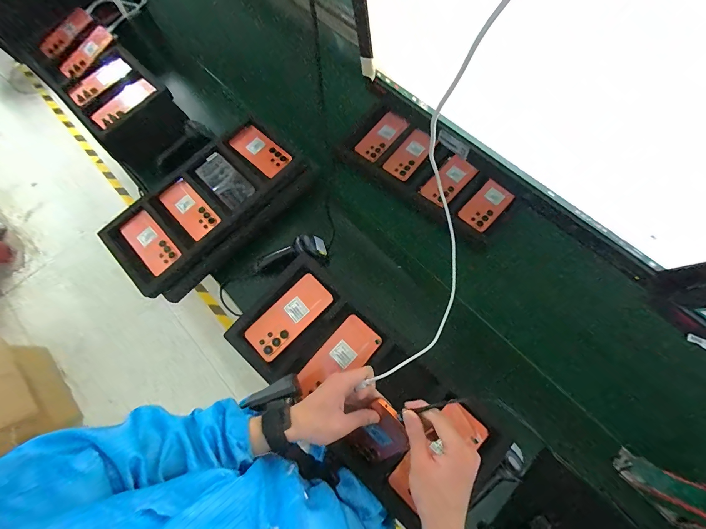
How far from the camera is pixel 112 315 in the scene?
179.8cm

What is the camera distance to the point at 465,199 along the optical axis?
0.80 metres

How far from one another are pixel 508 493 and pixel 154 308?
2.08m

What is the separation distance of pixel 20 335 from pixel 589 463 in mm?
2353

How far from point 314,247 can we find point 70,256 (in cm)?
184.6

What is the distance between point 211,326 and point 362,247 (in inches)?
66.87

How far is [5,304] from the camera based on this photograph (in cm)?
154.8

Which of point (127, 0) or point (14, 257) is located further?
point (14, 257)

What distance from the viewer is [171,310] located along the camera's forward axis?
1.98 metres

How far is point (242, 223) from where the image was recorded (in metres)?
0.75

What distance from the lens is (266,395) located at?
1.418 feet

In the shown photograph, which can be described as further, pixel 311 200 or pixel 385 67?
pixel 311 200

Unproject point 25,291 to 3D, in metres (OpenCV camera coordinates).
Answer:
(-1.783, 0.144, 1.649)

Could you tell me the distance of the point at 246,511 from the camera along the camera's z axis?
27.4cm

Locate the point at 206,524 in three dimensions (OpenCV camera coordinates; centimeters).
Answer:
(-11.3, 20.1, 23.4)

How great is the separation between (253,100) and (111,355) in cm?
166.8

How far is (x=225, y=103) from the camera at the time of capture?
1532mm

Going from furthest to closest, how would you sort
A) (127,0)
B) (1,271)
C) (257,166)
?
(1,271) → (127,0) → (257,166)

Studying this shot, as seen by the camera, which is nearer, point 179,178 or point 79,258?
point 179,178

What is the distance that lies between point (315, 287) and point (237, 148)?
1.570ft

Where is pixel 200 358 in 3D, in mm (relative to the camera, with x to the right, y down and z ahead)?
(-1025, 628, 2039)

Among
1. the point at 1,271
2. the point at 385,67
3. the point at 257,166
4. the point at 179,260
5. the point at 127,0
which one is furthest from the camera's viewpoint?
the point at 1,271

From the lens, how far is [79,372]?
1.69 meters
